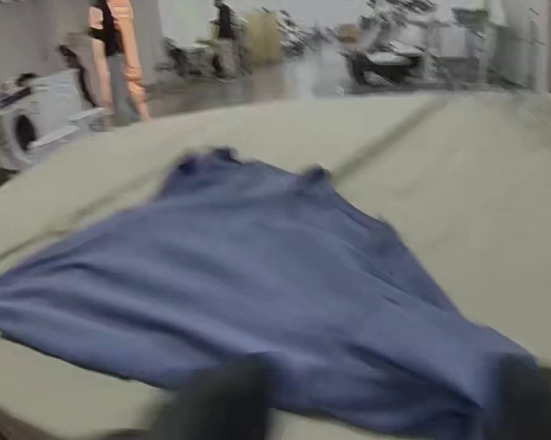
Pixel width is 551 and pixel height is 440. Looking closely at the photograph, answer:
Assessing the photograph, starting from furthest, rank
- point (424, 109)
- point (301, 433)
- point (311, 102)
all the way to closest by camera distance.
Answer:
point (311, 102)
point (424, 109)
point (301, 433)

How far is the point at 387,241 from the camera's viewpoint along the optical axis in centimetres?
34.9

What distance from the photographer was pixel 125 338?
304 millimetres

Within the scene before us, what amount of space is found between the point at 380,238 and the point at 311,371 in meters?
0.182

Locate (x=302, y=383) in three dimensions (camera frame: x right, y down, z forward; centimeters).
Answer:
(1.3, 11.0, 22.0)

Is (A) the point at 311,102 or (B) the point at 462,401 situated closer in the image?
(B) the point at 462,401

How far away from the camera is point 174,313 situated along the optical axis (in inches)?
12.19

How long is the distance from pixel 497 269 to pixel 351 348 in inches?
7.40

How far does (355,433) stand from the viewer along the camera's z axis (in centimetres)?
20.2

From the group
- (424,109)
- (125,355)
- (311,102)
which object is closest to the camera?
(125,355)

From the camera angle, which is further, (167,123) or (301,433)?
(167,123)

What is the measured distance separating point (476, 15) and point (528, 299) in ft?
12.562

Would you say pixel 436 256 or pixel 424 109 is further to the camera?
pixel 424 109

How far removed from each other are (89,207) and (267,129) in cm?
47.1

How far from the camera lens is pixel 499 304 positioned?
256 millimetres

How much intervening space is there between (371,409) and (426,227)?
24.6 centimetres

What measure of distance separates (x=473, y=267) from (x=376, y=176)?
25.3 centimetres

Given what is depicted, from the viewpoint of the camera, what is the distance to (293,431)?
0.215 m

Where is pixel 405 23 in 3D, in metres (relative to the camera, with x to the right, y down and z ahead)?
(1.465, -2.473, 3.667)

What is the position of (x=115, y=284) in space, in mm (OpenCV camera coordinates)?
(-185, 71, 376)

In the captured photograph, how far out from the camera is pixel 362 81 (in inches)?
151.40

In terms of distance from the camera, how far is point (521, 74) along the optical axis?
2814mm

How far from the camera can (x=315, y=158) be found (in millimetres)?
633
